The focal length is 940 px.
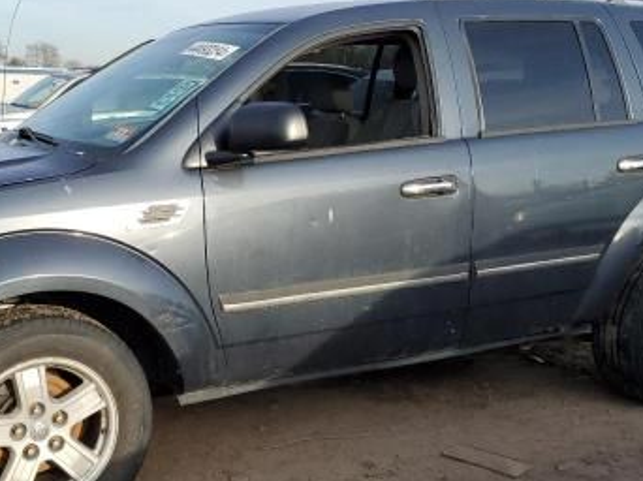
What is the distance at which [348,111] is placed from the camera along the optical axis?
4.36m

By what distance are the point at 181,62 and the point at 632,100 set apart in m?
2.11

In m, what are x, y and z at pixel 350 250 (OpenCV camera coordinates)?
(0.11, 0.04, 3.72)

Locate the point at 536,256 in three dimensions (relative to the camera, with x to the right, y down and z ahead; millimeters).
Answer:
(938, 74, 4222)

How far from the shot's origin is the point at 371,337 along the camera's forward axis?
3886 mm

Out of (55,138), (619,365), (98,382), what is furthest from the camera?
(619,365)

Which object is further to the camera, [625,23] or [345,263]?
[625,23]

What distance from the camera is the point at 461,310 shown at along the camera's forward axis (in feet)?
13.4

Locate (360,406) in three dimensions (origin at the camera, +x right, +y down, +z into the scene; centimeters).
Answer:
(19, 82, 460)

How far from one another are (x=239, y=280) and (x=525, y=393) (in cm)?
205

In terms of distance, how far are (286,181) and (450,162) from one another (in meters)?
0.77

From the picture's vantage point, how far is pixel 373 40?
406 centimetres

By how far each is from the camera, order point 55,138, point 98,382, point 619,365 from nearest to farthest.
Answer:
point 98,382 → point 55,138 → point 619,365

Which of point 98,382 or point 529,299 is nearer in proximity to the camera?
point 98,382

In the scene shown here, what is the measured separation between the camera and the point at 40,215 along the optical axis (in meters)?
3.14

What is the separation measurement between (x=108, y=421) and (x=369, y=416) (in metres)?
1.58

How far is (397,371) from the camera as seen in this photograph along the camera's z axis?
5.14 metres

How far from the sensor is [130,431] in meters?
3.28

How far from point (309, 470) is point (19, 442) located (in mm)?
1258

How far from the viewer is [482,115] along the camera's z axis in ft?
13.5

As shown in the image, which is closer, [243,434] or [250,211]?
[250,211]

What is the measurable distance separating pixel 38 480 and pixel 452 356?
1.87 meters

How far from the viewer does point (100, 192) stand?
3.26 m
